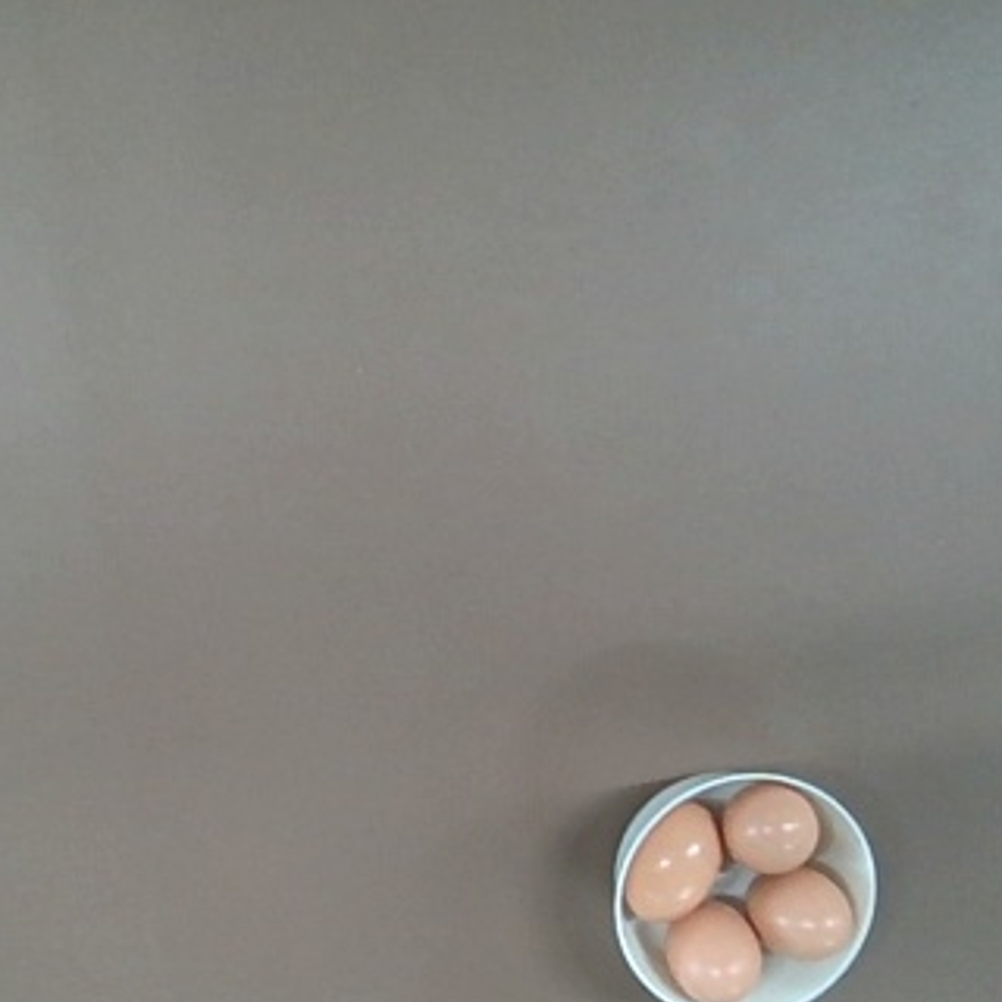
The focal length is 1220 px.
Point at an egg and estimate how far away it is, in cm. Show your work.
Position in the image: (674, 868)
Endpoints: (630, 912), (715, 828)
Apparent span = √((715 − 630)² + (912 − 828)²) = 120 px
Physical span ≈ 5.4 cm
Depth = focal length × physical span / apparent span = 1220 × 5.4 / 120 = 54.9 cm
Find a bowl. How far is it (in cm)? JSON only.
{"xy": [793, 984], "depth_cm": 55.6}
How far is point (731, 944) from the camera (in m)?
0.549
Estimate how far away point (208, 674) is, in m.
0.563
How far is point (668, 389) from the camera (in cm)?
54.2
